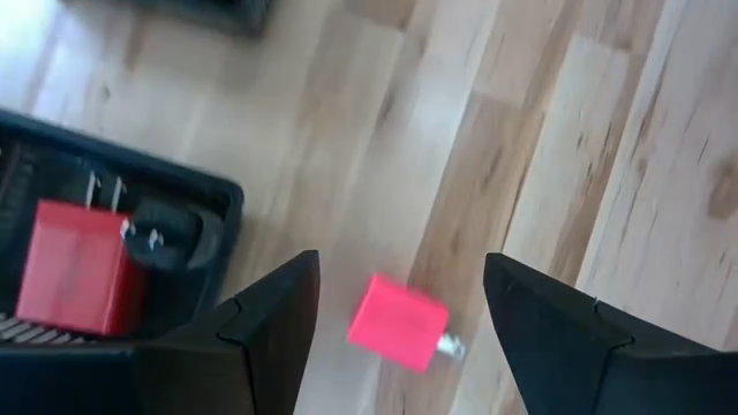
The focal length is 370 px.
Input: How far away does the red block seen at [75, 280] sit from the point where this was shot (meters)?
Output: 0.170 m.
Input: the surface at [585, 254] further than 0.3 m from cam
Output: No.
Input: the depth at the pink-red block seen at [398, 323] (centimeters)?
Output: 16.9 cm.
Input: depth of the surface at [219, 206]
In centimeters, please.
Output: 18.3 cm.
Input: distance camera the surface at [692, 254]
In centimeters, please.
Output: 20.4 cm.
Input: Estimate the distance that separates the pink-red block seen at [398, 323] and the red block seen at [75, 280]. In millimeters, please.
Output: 150 mm.
